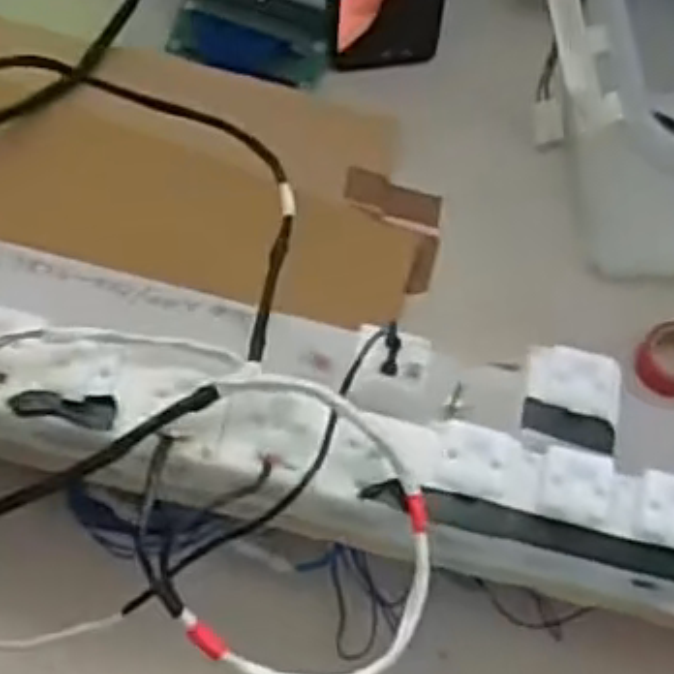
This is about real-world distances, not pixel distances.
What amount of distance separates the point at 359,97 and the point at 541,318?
205mm

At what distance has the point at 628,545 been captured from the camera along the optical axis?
0.498 m

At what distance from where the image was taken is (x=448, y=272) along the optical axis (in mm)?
716

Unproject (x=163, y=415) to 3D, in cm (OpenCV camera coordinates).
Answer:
(-7.7, 3.5, 49.0)

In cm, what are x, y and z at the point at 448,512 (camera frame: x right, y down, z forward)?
(5.1, 8.0, 50.7)

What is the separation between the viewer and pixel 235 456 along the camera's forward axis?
0.497 metres

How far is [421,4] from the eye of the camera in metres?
0.770

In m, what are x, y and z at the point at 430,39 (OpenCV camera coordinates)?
(0.065, -0.207, 0.788)

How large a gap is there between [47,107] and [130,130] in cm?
5.7

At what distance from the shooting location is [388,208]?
2.371ft

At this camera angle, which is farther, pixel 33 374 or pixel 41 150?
pixel 41 150

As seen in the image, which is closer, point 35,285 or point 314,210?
point 35,285

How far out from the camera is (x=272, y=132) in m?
0.741

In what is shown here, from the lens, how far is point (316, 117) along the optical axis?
758mm

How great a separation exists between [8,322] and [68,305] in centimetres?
5.3

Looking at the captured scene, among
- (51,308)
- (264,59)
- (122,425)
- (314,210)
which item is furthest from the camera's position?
(264,59)

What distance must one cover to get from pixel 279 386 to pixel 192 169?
0.317 m

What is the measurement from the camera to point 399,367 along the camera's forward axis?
0.526 metres

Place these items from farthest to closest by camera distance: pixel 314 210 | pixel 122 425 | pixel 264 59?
pixel 264 59
pixel 314 210
pixel 122 425

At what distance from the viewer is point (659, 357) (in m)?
0.692

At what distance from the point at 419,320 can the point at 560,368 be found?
0.497 ft

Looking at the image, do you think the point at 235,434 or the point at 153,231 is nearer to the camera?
the point at 235,434
